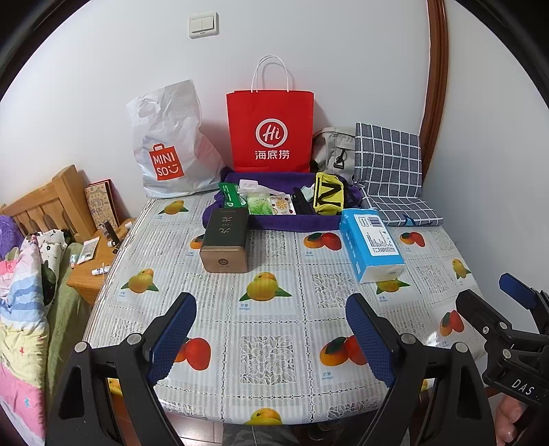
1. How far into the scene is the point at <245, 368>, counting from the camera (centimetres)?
about 25.8 centimetres
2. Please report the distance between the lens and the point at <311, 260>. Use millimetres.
about 405 millimetres
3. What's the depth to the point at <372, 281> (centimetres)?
about 36.0 centimetres
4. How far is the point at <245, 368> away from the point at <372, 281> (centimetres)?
about 27.1 centimetres
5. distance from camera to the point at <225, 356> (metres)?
about 0.270 metres
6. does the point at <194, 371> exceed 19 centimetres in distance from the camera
yep
